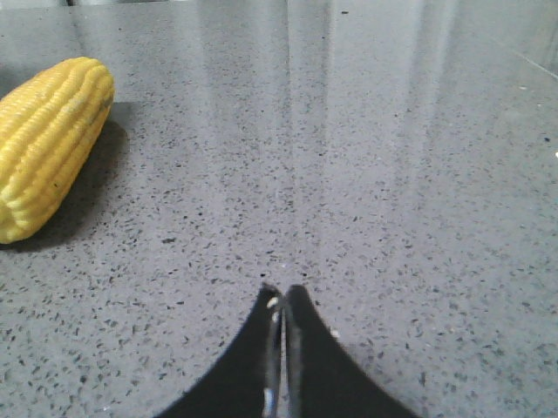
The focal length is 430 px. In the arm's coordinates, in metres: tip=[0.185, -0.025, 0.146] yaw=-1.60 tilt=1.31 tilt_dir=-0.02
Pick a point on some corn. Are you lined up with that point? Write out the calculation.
Corn: at (48, 144)
Going straight down, the gripper lands at: (290, 393)
Offset right in the image ≈ -0.108 m
Offset up in the image ≈ 0.104 m
Image right, in the arm's axes = (cos(yaw), sin(yaw)) = (cos(-1.60), sin(-1.60)) = (-0.029, -1.000)
Image up, in the arm's axes = (-sin(yaw), cos(yaw)) = (1.000, -0.029)
Move = offset right × image right + offset up × image up = -0.108 × (-0.029, -1.000) + 0.104 × (1.000, -0.029) = (0.107, 0.105) m
Target = tip + move = (0.185, -0.025) + (0.107, 0.105) = (0.292, 0.080) m
Length of the move = √(0.107² + 0.105²) = 0.150 m
Lined up (within 0.02 m)? 0.150 ≥ 0.02, so no
